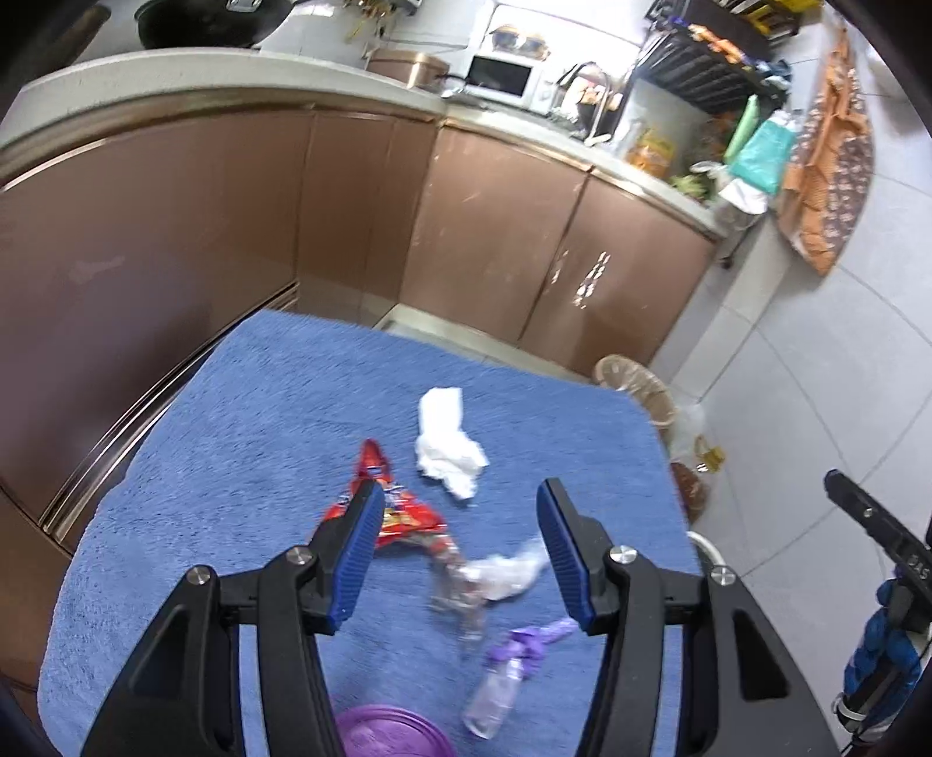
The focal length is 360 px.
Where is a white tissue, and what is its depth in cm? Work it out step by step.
Pixel: (451, 458)
Opposite edges: (417, 455), (468, 436)
Apparent size = sqrt((468 - 417)^2 + (455 - 436)^2) = 54 px
Physical size ≈ 5.1 cm
Distance = focal length * physical size / apparent size = 360 * 5.1 / 54 = 34.0 cm
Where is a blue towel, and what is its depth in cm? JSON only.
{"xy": [234, 477], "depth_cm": 25.3}
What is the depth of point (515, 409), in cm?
41.4
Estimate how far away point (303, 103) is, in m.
0.340
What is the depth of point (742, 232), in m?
0.688
